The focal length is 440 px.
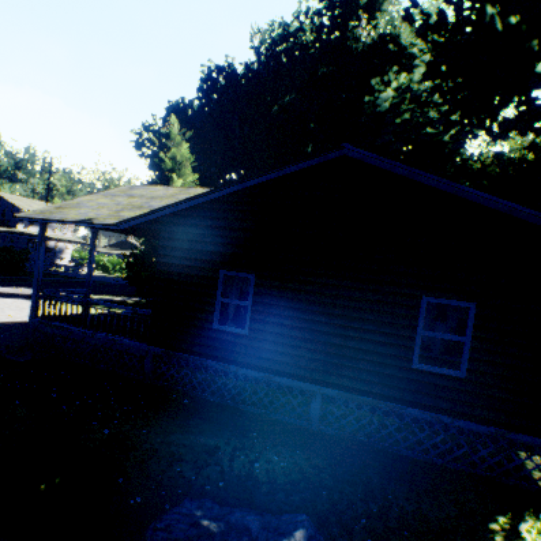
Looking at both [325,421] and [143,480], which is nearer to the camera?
[143,480]

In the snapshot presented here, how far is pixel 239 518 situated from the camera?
5.88 metres

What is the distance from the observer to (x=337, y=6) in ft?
170

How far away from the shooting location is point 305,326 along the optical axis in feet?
35.7

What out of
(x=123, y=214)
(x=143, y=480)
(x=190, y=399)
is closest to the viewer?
(x=143, y=480)

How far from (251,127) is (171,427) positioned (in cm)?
4134

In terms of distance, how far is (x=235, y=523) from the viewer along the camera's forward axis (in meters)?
5.77

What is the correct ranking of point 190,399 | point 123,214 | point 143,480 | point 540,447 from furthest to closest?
point 123,214, point 190,399, point 540,447, point 143,480

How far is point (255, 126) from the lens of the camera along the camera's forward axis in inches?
1817

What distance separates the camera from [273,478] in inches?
305

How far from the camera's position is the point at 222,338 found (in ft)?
38.1

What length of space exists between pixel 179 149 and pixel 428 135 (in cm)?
2237

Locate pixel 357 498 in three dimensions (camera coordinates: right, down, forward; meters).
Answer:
(1.47, 3.93, 7.64)

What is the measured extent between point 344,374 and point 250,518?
5.11 metres

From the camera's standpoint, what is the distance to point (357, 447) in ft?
32.9

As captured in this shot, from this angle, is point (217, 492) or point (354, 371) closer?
point (217, 492)

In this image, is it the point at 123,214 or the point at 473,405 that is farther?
the point at 123,214

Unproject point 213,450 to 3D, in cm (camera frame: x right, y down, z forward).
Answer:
(-112, 346, 821)

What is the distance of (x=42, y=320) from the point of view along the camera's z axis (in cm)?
1384

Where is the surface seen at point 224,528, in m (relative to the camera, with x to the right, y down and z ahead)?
(-0.63, 3.45, 5.70)

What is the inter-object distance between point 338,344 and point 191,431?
3977 mm

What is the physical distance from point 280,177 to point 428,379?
231 inches

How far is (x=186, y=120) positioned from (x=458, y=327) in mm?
44216
